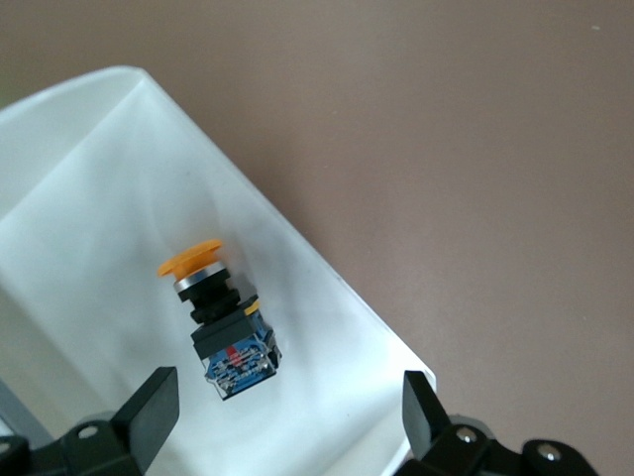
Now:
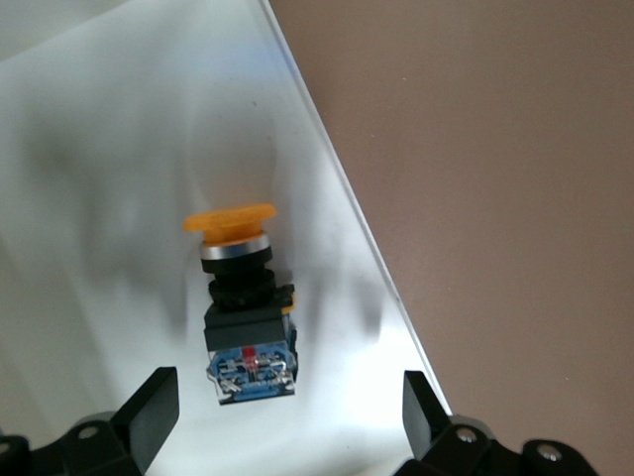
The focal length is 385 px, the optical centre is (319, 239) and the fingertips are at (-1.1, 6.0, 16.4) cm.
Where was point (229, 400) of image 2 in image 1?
[229, 394]
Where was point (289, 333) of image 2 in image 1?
[262, 329]
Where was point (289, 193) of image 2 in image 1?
[233, 227]
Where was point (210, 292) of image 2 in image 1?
[191, 315]
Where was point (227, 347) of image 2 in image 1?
[214, 352]
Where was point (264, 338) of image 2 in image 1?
[237, 337]
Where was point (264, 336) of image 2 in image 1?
[237, 335]
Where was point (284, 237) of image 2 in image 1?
[240, 260]
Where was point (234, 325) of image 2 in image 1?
[213, 334]
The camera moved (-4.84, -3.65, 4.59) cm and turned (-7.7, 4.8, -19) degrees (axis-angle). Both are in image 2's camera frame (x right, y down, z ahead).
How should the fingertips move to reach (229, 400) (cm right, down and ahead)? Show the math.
Same point in image 1: (229, 394)
Lens distortion: small
Corrected for the turn = (229, 394) rotated by (7.7, -4.8, 19) degrees = (162, 299)
Disparity in y = 299 - 400 = -101 px
Pixels from centre = 299 - 239 = 60 px
Depth = (focal length * move down - pixels from centre * move ahead) / disparity = (385 * (-3.65) - 60 * 4.59) / (-101) = (-1405.25 - 275.4) / (-101) = -1680.65 / (-101) = 16.6 cm
Right of the camera = (x - centre x) * depth / focal length = (229 - 319) * 16.6 / 385 = -3.9 cm
Down from the camera = (y - centre y) * depth / focal length = (400 - 239) * 16.6 / 385 = 6.9 cm
From the fingertips = (right, down, depth) - fingertips = (-3.9, 6.9, 16.6) - (-1.1, 6.0, 16.4) = (-2.8, 0.9, 0.2) cm
Between the fingers? maybe
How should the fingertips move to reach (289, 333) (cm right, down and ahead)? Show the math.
Same point in image 1: (262, 329)
Lens distortion: small
Corrected for the turn = (262, 329) rotated by (7.7, -4.8, 19) degrees = (213, 249)
Disparity in y = 249 - 333 = -84 px
Pixels from centre = 249 - 239 = 10 px
Depth = (focal length * move down - pixels from centre * move ahead) / disparity = (385 * (-3.65) - 10 * 4.59) / (-84) = (-1405.25 - 45.9) / (-84) = -1451.15 / (-84) = 17.3 cm
Right of the camera = (x - centre x) * depth / focal length = (289 - 319) * 17.3 / 385 = -1.3 cm
Down from the camera = (y - centre y) * depth / focal length = (333 - 239) * 17.3 / 385 = 4.2 cm
From the fingertips = (right, down, depth) - fingertips = (-1.3, 4.2, 17.3) - (-1.1, 6.0, 16.4) = (-0.2, -1.8, 0.9) cm
Between the fingers? maybe
